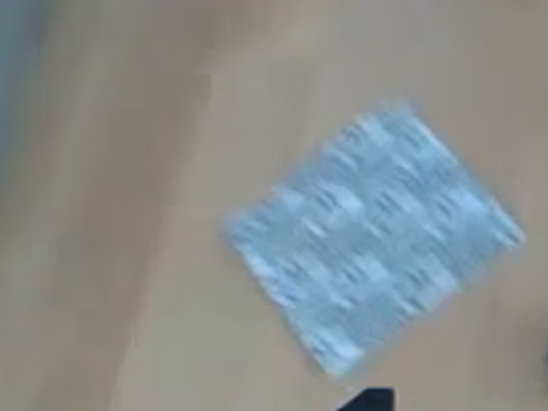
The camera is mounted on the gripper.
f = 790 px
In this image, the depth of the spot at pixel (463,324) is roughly twenty-eight centimetres.
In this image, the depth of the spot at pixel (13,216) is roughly thirty-six centimetres.
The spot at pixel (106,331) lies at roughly thirty-two centimetres from the camera.
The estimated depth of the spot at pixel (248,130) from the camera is thirty-five centimetres.
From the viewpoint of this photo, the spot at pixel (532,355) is twenty-seven centimetres away.
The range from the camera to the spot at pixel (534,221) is twenty-nine centimetres.
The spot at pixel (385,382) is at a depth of twenty-eight centimetres.
